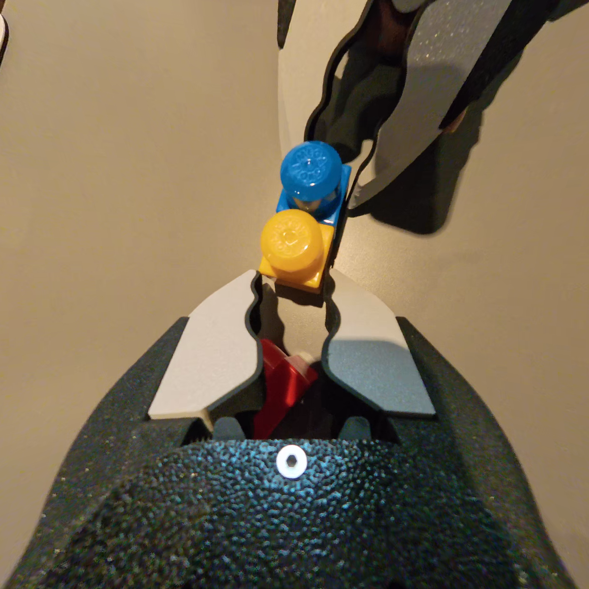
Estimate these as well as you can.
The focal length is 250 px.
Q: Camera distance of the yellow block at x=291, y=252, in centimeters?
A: Estimated at 10.2 cm.
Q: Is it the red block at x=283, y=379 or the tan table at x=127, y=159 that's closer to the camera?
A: It looks like the red block is nearer.
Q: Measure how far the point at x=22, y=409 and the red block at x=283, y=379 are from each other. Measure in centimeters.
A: Straight line: 20.3 cm.
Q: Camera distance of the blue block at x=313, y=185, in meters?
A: Roughly 0.103 m.
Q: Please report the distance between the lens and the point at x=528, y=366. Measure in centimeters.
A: 13.4 cm from the camera.
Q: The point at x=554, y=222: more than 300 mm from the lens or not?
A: no
